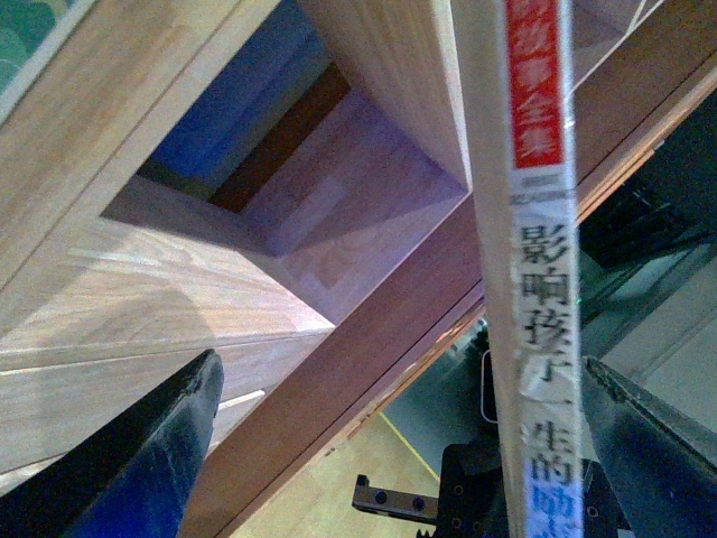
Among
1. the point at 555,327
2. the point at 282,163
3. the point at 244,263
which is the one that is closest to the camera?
the point at 555,327

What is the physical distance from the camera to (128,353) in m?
0.343

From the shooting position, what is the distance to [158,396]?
0.081 m

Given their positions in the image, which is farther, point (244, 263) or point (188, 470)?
point (244, 263)

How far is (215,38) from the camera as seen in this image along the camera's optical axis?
0.179 meters

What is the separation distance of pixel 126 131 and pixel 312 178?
61.1cm

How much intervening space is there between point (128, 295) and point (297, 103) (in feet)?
1.899

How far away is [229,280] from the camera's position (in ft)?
1.782

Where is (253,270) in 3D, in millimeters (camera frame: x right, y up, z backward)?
(-149, 7, -641)

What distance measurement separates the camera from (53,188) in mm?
189

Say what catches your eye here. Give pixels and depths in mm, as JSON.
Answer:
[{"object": "paperback", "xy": [538, 280], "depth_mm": 72}]

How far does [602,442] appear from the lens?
0.297 feet

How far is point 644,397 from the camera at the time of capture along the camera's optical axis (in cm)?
8.3

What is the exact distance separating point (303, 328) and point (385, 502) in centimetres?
37.1

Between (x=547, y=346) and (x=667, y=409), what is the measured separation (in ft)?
0.090

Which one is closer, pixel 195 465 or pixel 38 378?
pixel 195 465

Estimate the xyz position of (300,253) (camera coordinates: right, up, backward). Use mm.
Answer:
(-99, 37, -772)

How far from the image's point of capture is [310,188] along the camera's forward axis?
2.574 ft
